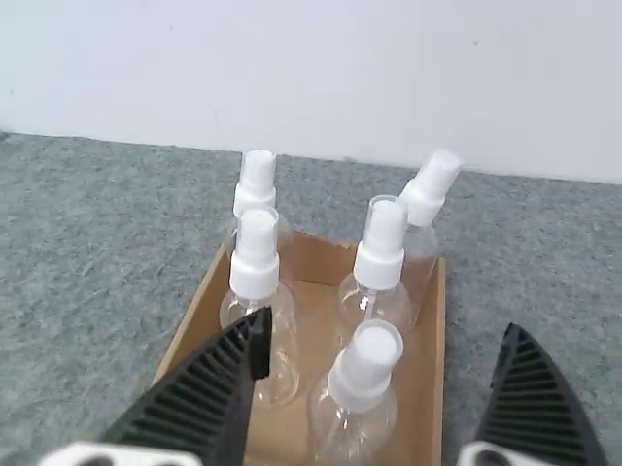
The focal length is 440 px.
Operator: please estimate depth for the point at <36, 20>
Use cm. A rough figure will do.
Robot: 48 cm
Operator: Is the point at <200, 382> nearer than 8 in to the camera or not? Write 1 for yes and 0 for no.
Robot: 1
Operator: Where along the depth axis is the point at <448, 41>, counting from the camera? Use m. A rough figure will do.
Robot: 0.46 m
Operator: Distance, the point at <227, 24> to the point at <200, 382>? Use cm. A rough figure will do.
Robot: 46 cm
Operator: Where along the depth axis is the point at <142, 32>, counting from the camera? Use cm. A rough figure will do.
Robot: 48 cm
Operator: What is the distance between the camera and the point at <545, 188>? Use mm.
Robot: 521 mm
